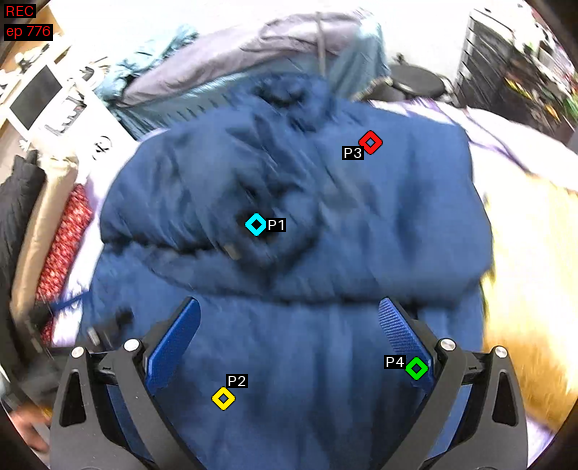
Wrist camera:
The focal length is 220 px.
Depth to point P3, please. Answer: 8.1 inches
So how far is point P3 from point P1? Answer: 5.7 inches
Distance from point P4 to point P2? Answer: 7.3 inches
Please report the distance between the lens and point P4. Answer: 2.6 inches
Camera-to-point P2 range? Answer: 6.6 inches
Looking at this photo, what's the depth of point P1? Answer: 8.3 inches
